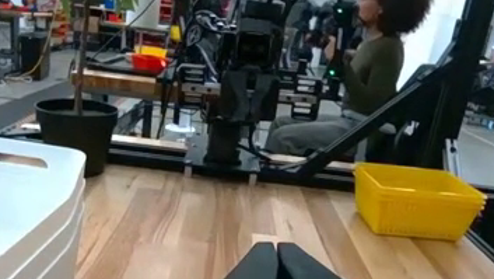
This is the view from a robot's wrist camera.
Quick check: width of the yellow basket @ column 416, row 202?
A) 9.7 cm
B) 17.2 cm
C) 5.4 cm
D) 30.5 cm
Answer:
B) 17.2 cm
